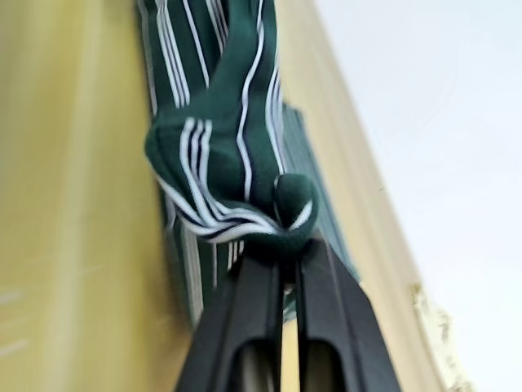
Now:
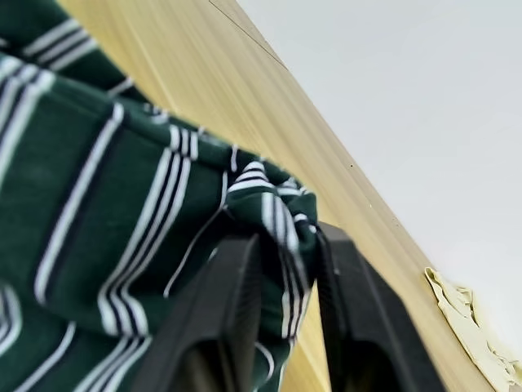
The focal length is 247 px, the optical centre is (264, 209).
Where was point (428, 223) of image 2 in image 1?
[428, 247]
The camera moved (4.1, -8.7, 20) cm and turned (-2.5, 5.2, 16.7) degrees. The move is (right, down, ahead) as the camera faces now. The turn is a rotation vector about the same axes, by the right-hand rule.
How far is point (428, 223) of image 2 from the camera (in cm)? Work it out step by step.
In image 1: (428, 247)
Lens distortion: small
With the camera's turn undone = (428, 247) rotated by (2.5, -5.2, -16.7) degrees = (400, 192)
Disparity in y = 192 − 223 = -31 px
Pixels from centre = 192 − 209 = -17 px
Depth = (focal length × move down − pixels from centre × move ahead) / disparity = (247 × (-8.7) − (-17) × 20) / (-31) = (-2148.9 − (-340)) / (-31) = -1808.9 / (-31) = 58.4 cm
